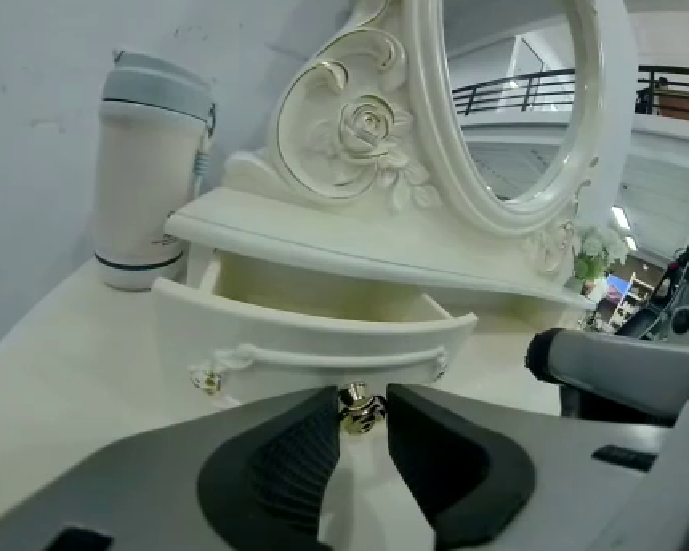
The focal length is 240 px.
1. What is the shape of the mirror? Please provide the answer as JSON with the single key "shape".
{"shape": "oval"}
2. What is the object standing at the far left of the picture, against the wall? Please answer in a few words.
A white bottle with a grey lid
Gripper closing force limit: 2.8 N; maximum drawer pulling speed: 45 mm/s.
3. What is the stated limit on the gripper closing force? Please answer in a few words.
2.8 N
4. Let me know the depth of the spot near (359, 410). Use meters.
about 0.102 meters
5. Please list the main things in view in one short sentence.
The view shows a white dressing table with an open drawer, a mirror in a carved frame, a lidded bottle, some white flowers and the jaws of a gripper.
